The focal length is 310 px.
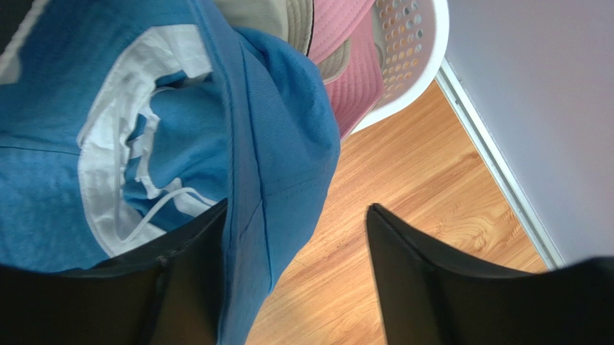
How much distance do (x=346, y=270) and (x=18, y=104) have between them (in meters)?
0.312

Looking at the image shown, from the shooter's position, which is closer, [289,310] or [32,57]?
[32,57]

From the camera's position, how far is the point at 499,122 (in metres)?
0.326

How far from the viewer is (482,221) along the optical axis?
0.352 metres

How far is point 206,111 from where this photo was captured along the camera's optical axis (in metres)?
0.193

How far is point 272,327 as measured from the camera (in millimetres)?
343

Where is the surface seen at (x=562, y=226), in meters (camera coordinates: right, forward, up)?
(0.291, 0.343, -0.062)

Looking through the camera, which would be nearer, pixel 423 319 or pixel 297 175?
pixel 423 319

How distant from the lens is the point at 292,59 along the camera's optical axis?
6.72 inches

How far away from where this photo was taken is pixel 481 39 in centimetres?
28.9

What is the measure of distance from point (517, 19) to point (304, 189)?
235mm

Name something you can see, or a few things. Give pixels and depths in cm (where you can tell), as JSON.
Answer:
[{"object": "blue hat", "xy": [281, 122], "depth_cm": 14.4}, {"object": "white basket", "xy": [422, 43], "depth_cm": 24.9}, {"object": "pink hat", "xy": [346, 79]}]

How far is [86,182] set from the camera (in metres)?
0.223

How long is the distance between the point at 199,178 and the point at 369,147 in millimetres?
190

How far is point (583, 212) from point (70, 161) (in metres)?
0.461

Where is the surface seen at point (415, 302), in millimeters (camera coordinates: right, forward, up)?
(30, 82, -35)

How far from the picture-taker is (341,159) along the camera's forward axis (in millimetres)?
330

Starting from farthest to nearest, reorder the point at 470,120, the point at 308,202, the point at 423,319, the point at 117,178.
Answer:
the point at 470,120, the point at 117,178, the point at 308,202, the point at 423,319
